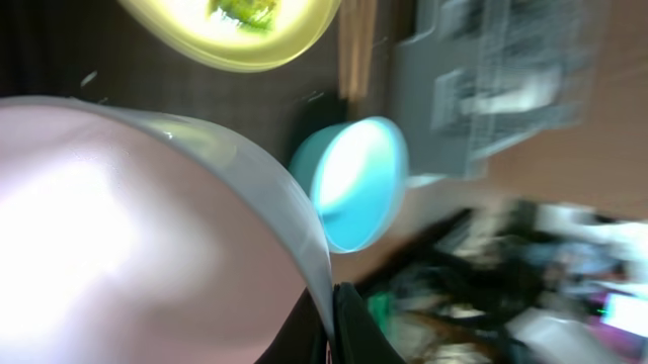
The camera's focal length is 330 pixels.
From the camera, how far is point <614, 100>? 707 millimeters from the camera.
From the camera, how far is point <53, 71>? 160 millimeters from the camera.
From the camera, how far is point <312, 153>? 264 millimeters from the camera.
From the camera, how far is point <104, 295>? 126 millimeters from the camera.
